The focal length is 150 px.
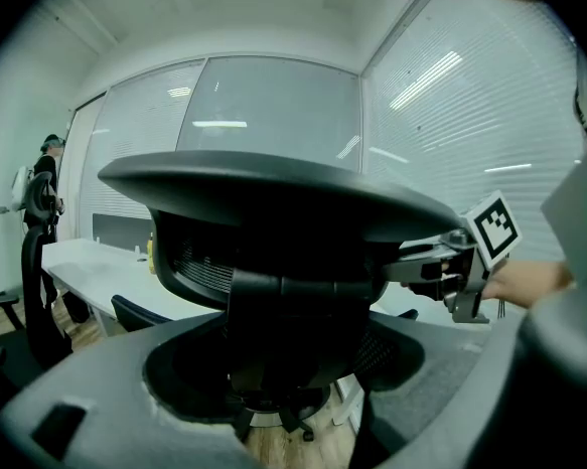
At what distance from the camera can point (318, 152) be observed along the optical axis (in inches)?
36.36

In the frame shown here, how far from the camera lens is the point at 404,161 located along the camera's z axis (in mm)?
573

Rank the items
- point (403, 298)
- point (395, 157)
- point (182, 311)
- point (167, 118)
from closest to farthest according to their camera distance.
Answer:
1. point (182, 311)
2. point (403, 298)
3. point (395, 157)
4. point (167, 118)

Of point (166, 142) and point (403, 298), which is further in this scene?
point (166, 142)

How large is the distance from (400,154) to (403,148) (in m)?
0.032

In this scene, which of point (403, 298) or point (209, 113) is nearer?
point (403, 298)

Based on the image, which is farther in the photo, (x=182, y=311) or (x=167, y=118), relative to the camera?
(x=167, y=118)

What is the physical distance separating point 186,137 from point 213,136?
202 millimetres

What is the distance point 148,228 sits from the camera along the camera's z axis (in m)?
0.805

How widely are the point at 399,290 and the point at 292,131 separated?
1071mm

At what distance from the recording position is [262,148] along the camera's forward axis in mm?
876

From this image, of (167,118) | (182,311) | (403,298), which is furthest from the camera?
(167,118)

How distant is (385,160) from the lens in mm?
704

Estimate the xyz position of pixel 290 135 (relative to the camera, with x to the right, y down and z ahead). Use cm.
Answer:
(-1.7, -64.5, 88.9)

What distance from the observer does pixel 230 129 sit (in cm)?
83.5

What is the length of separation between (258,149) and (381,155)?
729mm

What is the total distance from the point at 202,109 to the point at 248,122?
1.198 ft

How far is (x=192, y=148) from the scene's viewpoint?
813mm

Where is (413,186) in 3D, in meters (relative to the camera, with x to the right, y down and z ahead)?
(0.499, -0.201, 0.528)

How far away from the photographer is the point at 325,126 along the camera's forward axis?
91.1 cm

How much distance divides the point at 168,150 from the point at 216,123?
38.2 cm

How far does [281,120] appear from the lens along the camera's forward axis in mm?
871

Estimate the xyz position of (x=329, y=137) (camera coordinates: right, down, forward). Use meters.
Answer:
(0.248, -0.660, 0.922)
